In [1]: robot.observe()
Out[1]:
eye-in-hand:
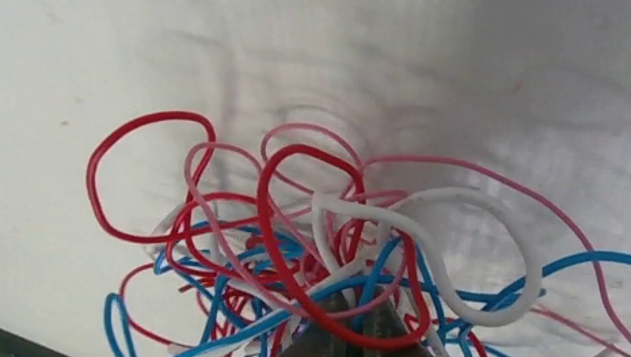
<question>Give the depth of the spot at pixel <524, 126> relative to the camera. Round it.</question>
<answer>12cm.</answer>
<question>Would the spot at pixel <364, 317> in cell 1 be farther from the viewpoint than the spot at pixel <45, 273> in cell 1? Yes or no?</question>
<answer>No.</answer>
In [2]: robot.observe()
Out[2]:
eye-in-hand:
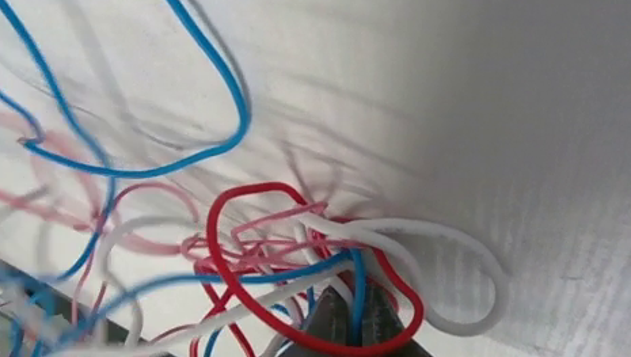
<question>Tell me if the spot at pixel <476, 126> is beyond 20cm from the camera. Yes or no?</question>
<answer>No.</answer>
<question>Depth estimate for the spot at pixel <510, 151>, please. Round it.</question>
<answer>9cm.</answer>
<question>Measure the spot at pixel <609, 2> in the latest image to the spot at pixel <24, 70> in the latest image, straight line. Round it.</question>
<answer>15cm.</answer>
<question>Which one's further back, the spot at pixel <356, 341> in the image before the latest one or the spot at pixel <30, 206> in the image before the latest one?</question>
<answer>The spot at pixel <30, 206> in the image before the latest one.</answer>
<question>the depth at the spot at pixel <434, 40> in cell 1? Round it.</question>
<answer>11cm.</answer>
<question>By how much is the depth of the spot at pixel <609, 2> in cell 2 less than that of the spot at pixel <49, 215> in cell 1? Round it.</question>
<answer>19cm.</answer>
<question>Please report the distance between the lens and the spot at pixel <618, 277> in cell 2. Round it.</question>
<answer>9cm.</answer>
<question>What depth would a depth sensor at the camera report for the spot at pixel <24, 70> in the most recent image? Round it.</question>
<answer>17cm.</answer>
